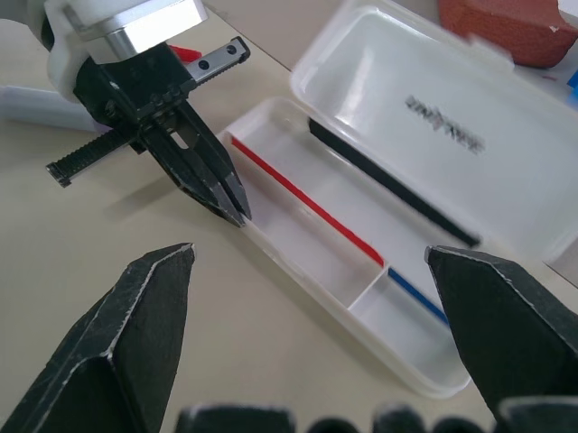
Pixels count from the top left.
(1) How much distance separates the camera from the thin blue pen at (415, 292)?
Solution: 19.2 centimetres
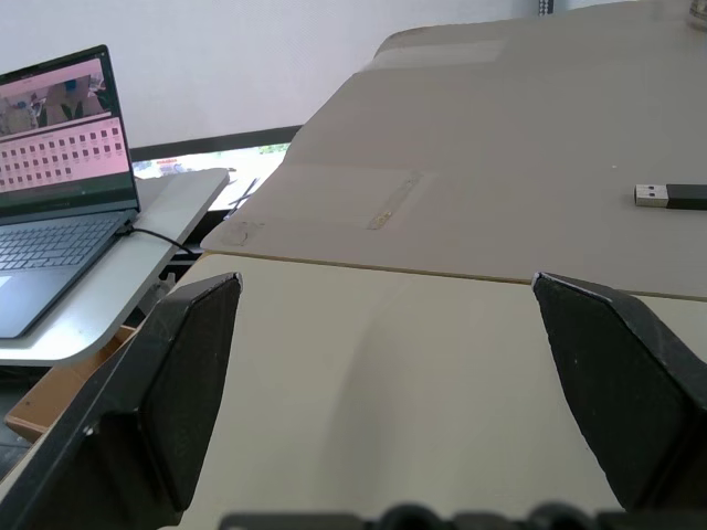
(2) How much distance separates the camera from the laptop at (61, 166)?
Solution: 60.9 centimetres
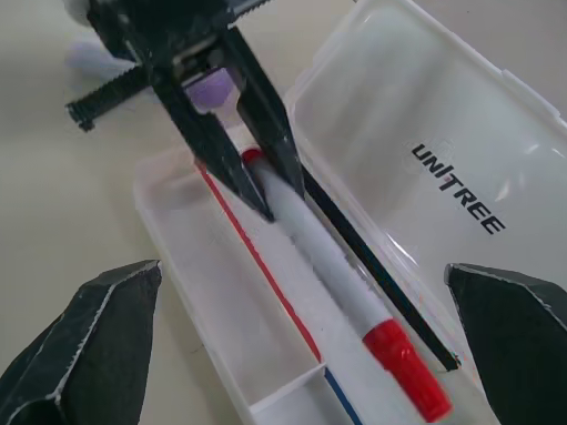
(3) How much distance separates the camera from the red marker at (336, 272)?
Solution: 16.6 centimetres
